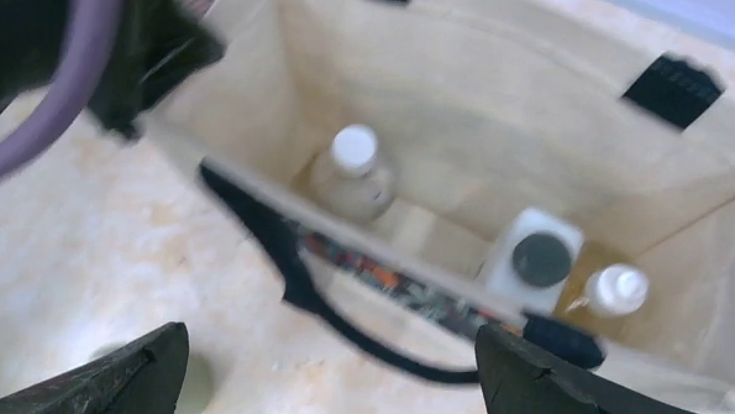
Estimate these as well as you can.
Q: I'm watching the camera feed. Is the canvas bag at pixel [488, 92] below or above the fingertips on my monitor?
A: Above
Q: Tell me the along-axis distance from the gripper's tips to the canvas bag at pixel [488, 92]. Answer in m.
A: 0.219 meters
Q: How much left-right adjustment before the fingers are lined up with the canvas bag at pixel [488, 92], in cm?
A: Right by 10.2 centimeters
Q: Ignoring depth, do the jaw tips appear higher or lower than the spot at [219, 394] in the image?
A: Higher
